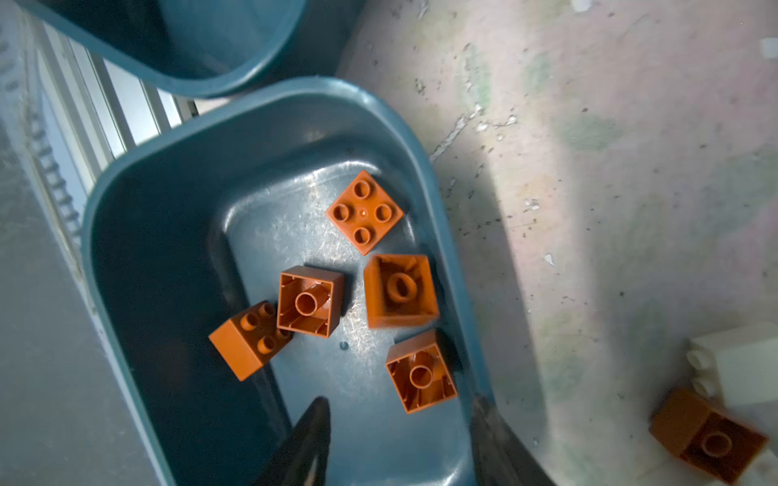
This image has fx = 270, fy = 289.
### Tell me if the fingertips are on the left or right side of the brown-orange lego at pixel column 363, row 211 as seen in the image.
Right

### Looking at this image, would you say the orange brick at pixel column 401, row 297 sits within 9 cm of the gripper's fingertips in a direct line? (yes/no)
Yes

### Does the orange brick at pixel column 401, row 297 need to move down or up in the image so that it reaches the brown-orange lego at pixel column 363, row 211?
Up

